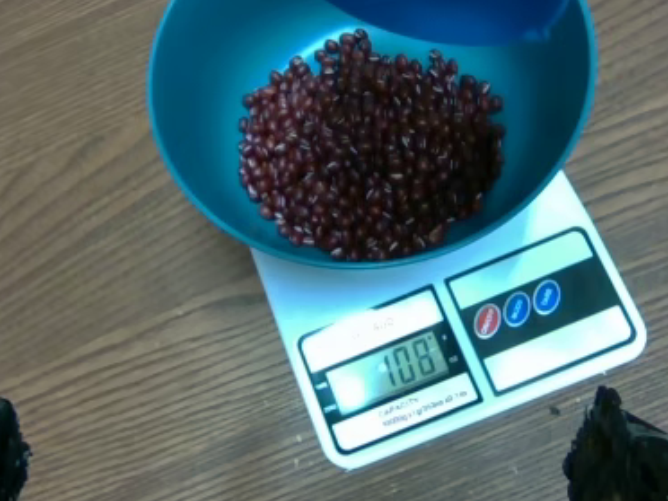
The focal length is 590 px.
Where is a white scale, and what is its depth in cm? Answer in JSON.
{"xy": [433, 342], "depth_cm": 26.4}
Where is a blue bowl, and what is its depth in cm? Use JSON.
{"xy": [248, 18], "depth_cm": 27.5}
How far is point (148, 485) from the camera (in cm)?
27.9
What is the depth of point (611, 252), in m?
0.283
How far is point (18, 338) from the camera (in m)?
0.314
